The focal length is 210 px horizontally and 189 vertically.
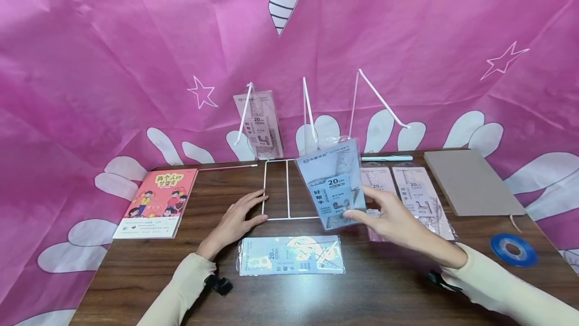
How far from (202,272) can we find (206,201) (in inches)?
8.60

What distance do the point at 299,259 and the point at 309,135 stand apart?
0.340 m

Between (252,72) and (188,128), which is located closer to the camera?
(252,72)

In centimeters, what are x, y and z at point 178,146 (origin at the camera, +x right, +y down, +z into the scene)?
(-30.6, -5.3, 60.0)

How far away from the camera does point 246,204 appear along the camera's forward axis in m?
0.514

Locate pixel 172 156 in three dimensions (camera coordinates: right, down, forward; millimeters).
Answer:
(-346, -23, 641)

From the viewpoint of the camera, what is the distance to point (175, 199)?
582 mm

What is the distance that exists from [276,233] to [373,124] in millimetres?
398

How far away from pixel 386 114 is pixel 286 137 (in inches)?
10.35

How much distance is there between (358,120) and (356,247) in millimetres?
337

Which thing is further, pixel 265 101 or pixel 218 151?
pixel 218 151

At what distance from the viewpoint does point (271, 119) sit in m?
0.486

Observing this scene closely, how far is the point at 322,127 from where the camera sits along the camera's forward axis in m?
0.556

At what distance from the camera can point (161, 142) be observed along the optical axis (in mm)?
596

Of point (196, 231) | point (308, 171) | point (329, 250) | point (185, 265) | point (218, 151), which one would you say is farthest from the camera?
point (218, 151)

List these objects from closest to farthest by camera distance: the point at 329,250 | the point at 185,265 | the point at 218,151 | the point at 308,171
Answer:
the point at 308,171
the point at 185,265
the point at 329,250
the point at 218,151

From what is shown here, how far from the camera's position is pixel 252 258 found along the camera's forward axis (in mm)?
461

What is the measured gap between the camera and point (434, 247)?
11.91 inches

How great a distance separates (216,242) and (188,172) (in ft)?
0.954

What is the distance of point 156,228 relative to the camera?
527 mm

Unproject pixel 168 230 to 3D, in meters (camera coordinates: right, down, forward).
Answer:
(-0.291, 0.186, 0.521)

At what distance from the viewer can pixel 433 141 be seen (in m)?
0.597

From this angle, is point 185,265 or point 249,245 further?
point 249,245
